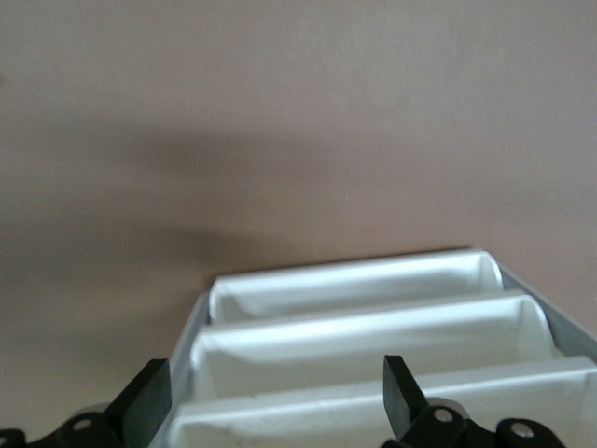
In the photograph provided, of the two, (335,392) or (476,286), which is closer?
(335,392)

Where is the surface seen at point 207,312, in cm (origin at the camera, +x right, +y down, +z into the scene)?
(-8.2, 7.4, 31.7)

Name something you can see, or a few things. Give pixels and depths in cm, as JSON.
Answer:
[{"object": "drawer fronts", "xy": [364, 337], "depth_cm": 27.5}]

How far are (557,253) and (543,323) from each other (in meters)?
0.137

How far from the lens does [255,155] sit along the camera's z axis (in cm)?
30.6

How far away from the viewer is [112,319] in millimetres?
355

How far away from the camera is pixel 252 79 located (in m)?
0.286

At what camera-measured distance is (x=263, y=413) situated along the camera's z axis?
20.7 cm

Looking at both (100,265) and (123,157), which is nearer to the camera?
(123,157)

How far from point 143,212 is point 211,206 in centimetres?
6.0

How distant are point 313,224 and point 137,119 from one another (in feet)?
0.563

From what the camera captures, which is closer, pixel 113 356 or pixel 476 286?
pixel 476 286

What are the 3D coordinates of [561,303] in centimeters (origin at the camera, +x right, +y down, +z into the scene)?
(27.4, 8.0, 37.8)

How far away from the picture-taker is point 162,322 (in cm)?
35.9

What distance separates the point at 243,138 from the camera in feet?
0.988

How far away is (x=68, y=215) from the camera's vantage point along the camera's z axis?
0.315m

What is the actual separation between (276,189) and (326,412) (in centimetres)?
18.2

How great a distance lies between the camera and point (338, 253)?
34.3cm
